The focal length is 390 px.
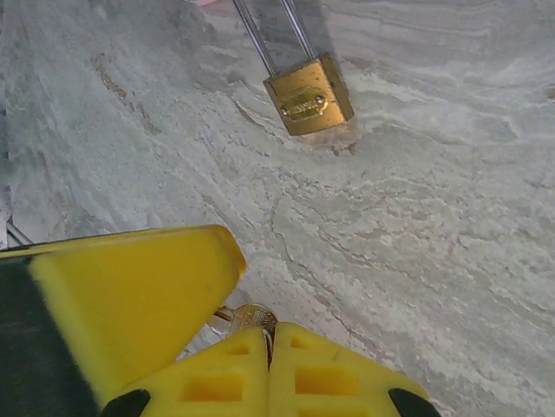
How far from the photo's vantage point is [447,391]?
0.457 feet

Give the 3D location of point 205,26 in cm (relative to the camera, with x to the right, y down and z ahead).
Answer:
(-4.0, -10.0, 20.8)

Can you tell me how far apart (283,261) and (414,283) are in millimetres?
65

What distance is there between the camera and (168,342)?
0.079m

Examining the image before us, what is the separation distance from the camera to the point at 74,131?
35.5cm

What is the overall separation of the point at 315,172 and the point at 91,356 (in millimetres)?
117

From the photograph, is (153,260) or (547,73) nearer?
(153,260)

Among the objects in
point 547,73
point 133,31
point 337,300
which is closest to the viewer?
point 547,73

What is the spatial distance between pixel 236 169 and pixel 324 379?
14.3cm

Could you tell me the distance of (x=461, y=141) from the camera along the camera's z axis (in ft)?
0.415

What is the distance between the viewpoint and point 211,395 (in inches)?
2.89

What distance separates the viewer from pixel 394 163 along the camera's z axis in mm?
143

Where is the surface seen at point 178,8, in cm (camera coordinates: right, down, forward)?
(-5.9, -11.8, 22.3)

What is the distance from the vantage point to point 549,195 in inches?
4.41

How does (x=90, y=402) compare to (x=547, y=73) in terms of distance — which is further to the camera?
(x=547, y=73)

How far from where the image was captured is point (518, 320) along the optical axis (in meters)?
0.121

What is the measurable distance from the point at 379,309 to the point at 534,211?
2.59 inches
